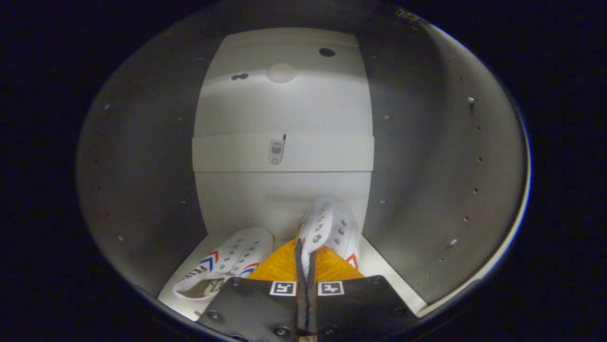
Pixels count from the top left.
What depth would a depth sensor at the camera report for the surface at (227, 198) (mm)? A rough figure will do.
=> 266
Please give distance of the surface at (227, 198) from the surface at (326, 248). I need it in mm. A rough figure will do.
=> 224
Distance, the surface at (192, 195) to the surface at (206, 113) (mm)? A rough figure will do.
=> 182
